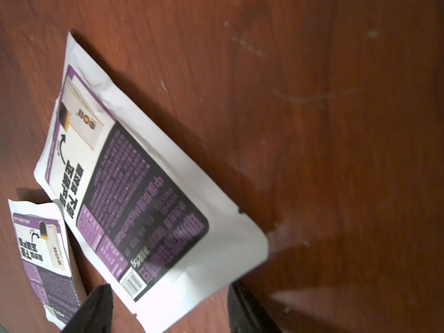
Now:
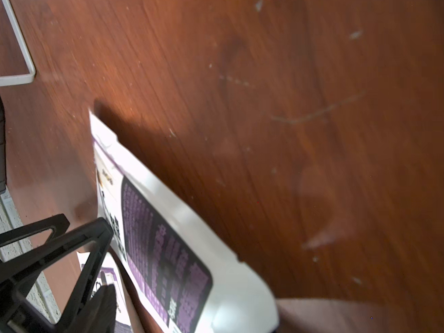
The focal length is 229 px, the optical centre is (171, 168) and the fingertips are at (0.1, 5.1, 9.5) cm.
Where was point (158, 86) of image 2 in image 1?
[158, 29]
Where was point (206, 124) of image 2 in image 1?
[204, 84]
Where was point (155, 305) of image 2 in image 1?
[111, 257]
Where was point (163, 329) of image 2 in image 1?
[109, 280]
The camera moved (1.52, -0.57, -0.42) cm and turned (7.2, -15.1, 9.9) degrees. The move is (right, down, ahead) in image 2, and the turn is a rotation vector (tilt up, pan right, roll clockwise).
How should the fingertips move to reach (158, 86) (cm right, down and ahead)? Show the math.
Match in image 1: (158, 29)
Lens distortion: small
With the camera's turn undone = (158, 29) rotated by (-7.2, 15.1, -9.9) degrees = (197, 64)
Disparity in x = 197 - 158 = 39 px
Pixels from centre = 197 - 171 = 26 px
Depth = (focal length * move right - pixels from centre * move ahead) / disparity = (229 * 1.52 - 26 * (-0.42)) / 39 = (348.08 - (-10.92)) / 39 = 359 / 39 = 9.2 cm
Right of the camera ≈ -0.5 cm
Down from the camera ≈ -3.1 cm
Offset = (right, down, depth) - fingertips = (-0.5, -3.1, 9.2) - (0.1, 5.1, 9.5) = (-0.6, -8.2, -0.3) cm
If I closed now, would that point be between the fingertips? no
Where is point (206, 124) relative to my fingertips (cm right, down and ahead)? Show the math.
Match in image 1: (204, 84)
Lens distortion: small
With the camera's turn undone = (204, 84) rotated by (-7.2, 15.1, -9.9) degrees = (253, 101)
Disparity in x = 253 - 206 = 47 px
Pixels from centre = 253 - 171 = 82 px
Depth = (focal length * move right - pixels from centre * move ahead) / disparity = (229 * 1.52 - 82 * (-0.42)) / 47 = (348.08 - (-34.44)) / 47 = 382.52 / 47 = 8.1 cm
Right of the camera = (x - centre x) * depth / focal length = (206 - 171) * 8.1 / 229 = 1.2 cm
Down from the camera = (y - centre y) * depth / focal length = (124 - 168) * 8.1 / 229 = -1.6 cm
Offset = (right, down, depth) - fingertips = (1.2, -1.6, 8.1) - (0.1, 5.1, 9.5) = (1.1, -6.7, -1.4) cm
If I closed now, would that point be between the fingertips? no
